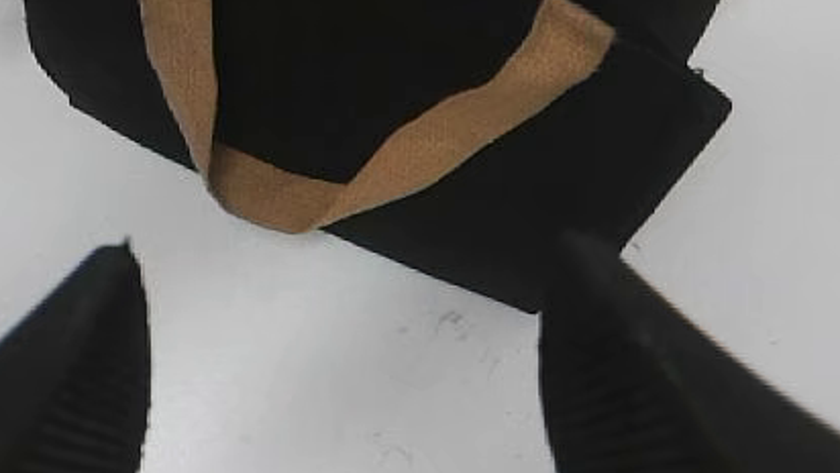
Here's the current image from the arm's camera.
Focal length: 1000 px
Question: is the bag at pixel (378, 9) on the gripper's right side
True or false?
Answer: True.

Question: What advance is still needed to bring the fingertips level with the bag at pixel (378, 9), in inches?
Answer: 7.6 in.

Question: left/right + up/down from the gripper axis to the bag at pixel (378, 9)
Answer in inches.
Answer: 0.5 in to the right, 0.9 in down.

